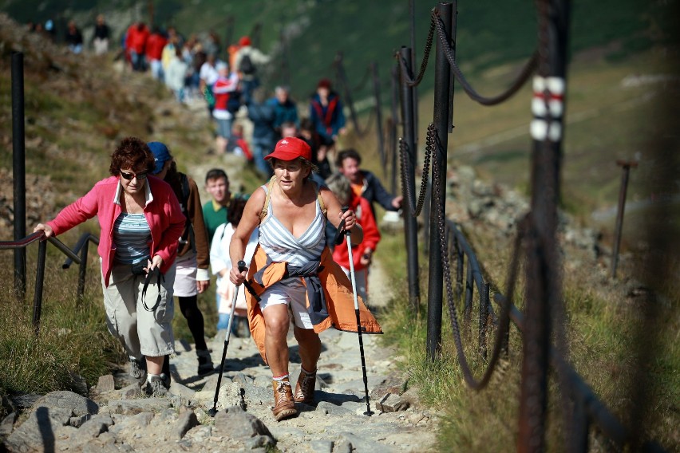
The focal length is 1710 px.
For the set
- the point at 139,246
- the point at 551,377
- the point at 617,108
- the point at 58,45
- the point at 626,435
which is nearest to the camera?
the point at 626,435

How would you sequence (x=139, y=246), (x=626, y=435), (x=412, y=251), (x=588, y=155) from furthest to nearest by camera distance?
1. (x=588, y=155)
2. (x=412, y=251)
3. (x=139, y=246)
4. (x=626, y=435)

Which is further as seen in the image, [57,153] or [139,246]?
[57,153]

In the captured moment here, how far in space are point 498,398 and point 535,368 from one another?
67.5 inches

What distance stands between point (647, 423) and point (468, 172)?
2436cm

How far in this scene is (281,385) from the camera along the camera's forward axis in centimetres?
1077

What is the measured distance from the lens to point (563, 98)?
6.09 m

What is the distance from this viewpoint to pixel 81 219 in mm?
11398

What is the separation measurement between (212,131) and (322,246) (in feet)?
90.3

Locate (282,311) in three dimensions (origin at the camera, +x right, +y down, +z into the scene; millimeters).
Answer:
(-358, 533, 10734)

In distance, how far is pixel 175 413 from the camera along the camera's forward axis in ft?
33.4

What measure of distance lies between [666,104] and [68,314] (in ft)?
28.0

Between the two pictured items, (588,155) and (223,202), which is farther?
(588,155)

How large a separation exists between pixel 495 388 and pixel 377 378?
164 inches

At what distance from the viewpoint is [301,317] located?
36.0ft

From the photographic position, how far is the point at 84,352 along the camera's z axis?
1230 cm

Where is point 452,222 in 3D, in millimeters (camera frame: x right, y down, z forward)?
(983, -31, 15016)

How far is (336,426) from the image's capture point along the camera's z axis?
34.5 ft

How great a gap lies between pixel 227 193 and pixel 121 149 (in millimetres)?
4104

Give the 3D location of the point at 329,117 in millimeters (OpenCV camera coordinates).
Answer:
(-164, -1653, 25984)

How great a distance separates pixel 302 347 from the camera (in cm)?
1144

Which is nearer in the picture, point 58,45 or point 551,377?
point 551,377

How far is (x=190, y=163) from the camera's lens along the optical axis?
31.3 m
